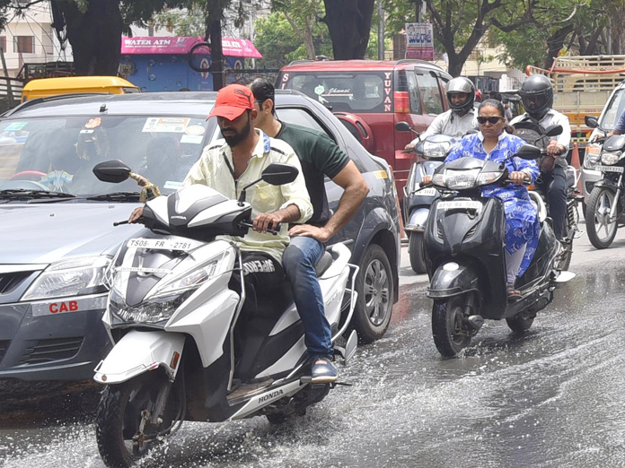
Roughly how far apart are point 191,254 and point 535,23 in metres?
43.8

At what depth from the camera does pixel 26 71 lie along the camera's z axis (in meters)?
34.3

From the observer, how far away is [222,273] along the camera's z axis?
19.9 ft

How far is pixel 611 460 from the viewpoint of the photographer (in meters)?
5.92

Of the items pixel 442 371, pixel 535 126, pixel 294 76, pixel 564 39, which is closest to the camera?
pixel 442 371

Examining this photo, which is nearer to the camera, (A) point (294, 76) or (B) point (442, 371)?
(B) point (442, 371)

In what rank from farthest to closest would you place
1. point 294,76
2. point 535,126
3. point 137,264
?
point 294,76
point 535,126
point 137,264

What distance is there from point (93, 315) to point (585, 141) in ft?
63.7

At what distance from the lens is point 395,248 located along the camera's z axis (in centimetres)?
957

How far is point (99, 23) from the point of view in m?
24.1

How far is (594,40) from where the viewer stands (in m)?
58.8

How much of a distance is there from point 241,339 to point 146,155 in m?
1.97

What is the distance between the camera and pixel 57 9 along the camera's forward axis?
25.5 metres

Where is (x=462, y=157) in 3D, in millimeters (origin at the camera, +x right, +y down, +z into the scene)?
(984, -505, 9058)

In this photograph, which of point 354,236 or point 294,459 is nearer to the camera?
point 294,459

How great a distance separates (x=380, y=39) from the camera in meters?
51.9

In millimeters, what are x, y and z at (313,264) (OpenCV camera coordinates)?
(7, 150, 6669)

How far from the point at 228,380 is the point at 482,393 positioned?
1.88 m

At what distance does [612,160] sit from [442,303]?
6.60m

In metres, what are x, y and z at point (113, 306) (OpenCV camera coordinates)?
(-0.85, 0.31, 5.92)

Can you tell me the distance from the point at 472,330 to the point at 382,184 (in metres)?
1.50

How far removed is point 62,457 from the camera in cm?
617
